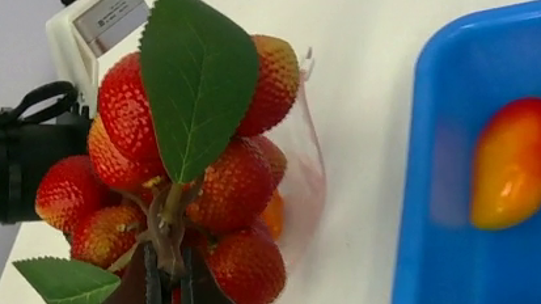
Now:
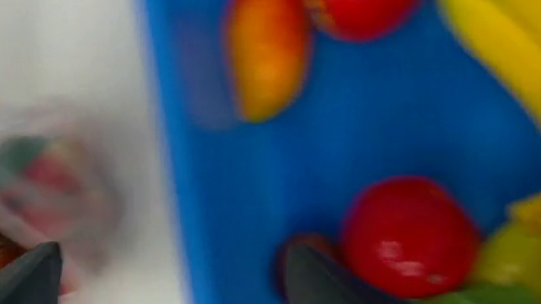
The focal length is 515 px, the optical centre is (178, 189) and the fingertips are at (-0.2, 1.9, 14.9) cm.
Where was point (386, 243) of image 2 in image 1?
out of view
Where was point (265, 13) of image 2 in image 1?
[523, 140]
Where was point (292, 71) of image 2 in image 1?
[535, 196]
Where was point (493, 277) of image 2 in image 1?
out of view
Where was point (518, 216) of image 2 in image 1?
out of view
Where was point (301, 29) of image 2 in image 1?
out of view
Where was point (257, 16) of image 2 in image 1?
[515, 140]
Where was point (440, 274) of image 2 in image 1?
out of view
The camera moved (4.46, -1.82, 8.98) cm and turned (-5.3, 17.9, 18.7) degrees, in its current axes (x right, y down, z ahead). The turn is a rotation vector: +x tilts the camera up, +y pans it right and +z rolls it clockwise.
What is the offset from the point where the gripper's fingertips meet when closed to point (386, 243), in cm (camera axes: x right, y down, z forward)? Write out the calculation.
Match in image 1: out of view, so can't triangulate
Depth by eye ≈ 29.4 cm
Right of the camera = (x - centre x) * depth / focal length = (386 - 178) * 29.4 / 515 = 11.9 cm
Down from the camera = (y - centre y) * depth / focal length = (243 - 189) * 29.4 / 515 = 3.1 cm
From the fingertips = (right, down, depth) - fingertips = (11.9, 3.1, 29.4) - (-0.2, 1.9, 14.9) = (12.1, 1.2, 14.5) cm
Between the fingers? no
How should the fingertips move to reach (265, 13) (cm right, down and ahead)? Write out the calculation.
Match in image 1: (523, 140)
Lens distortion: small, but there's too little parallax to triangulate reliably
Depth by eye ≈ 35.5 cm
Right of the camera = (x - centre x) * depth / focal length = (265 - 178) * 35.5 / 515 = 6.0 cm
Down from the camera = (y - centre y) * depth / focal length = (13 - 189) * 35.5 / 515 = -12.1 cm
From the fingertips = (right, down, depth) - fingertips = (6.0, -12.1, 35.5) - (-0.2, 1.9, 14.9) = (6.2, -14.0, 20.6) cm
Between the fingers? no
